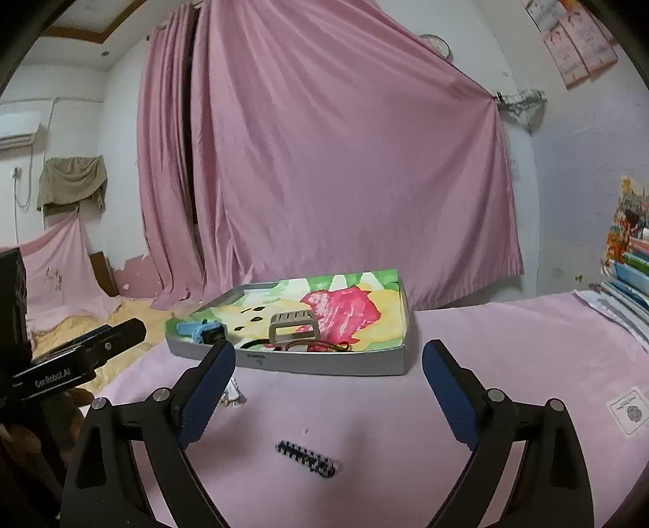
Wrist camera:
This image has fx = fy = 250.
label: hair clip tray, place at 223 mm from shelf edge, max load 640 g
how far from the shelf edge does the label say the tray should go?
the label says it should go 223 mm from the shelf edge.
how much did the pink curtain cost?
can't tell from the photo
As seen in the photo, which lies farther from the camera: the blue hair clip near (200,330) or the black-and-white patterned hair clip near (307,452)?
the blue hair clip
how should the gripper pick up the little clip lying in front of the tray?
grip it gently across its narrow sides so it doesn't slip or snap.
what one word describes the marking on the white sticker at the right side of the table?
round
